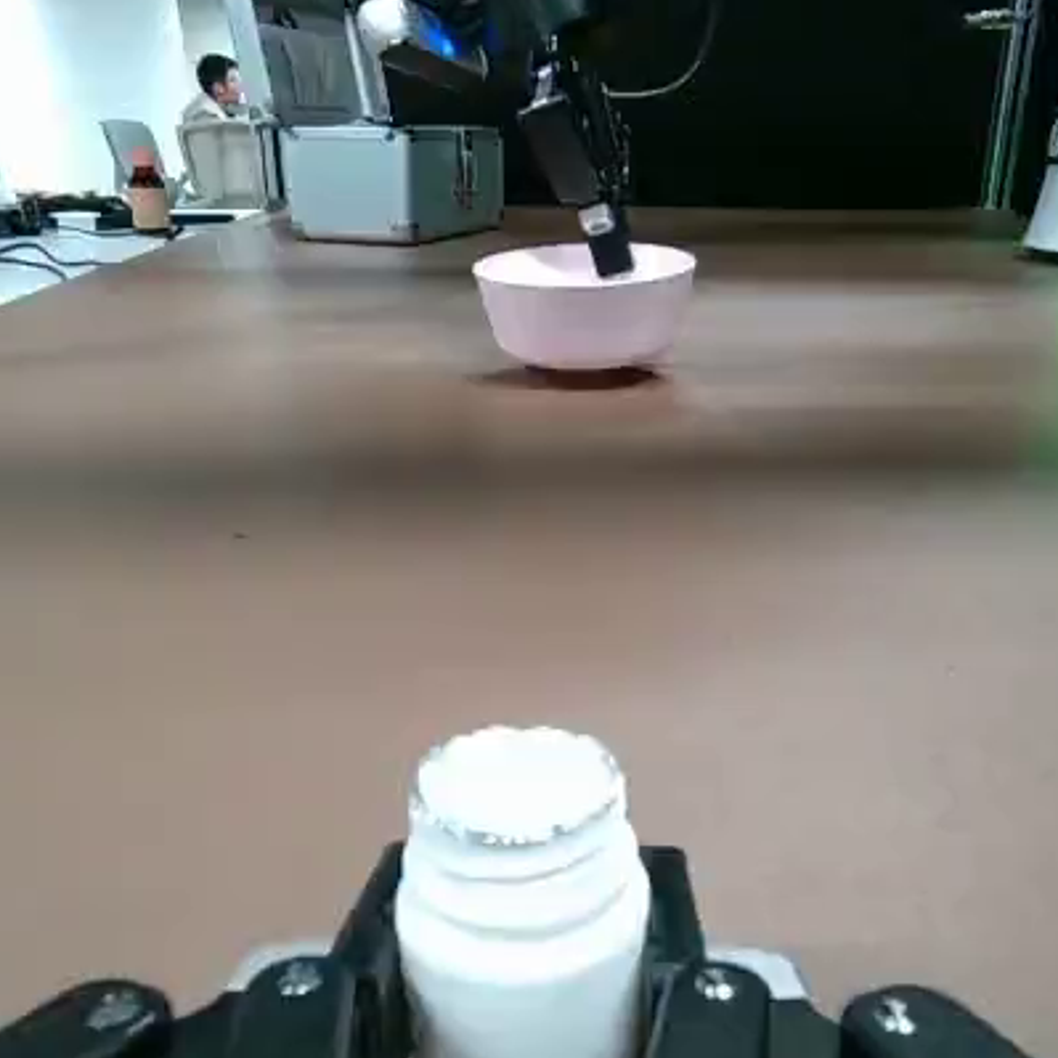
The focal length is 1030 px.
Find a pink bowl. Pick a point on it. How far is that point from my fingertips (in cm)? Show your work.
Where the fingertips would meet: at (538, 897), depth ~ 15.6 cm
Pink bowl: at (563, 316), depth ~ 49.2 cm
Forward = object depth - fingertip depth = 49.2 - 15.6 = 33.6 cm
Right of the fingertips ~ -0.6 cm
Down from the fingertips ~ -16.8 cm
Total distance = sqrt(forward**2 + right**2 + down**2) = sqrt(33.6**2 + (-0.6)**2 + (-16.8)**2) = 37.6 cm
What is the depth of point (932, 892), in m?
0.190
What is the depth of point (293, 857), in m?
0.197
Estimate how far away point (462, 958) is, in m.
0.118
